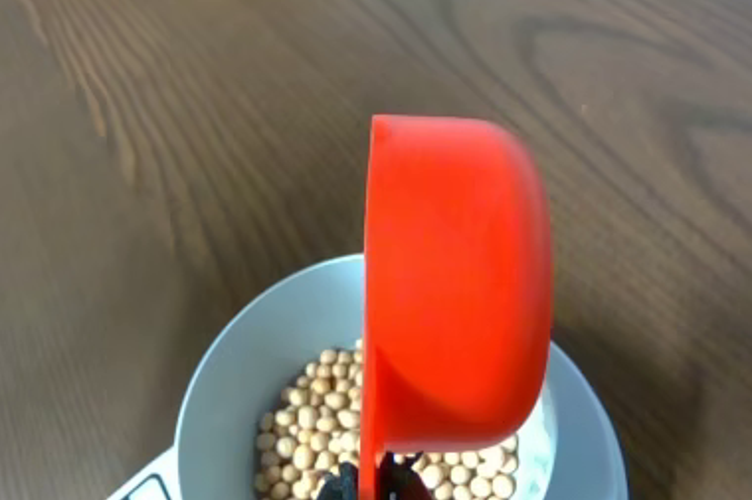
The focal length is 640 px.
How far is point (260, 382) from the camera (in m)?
0.24
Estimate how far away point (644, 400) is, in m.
0.26
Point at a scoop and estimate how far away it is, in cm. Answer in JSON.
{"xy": [460, 269], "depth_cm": 9.0}
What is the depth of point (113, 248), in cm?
39.1
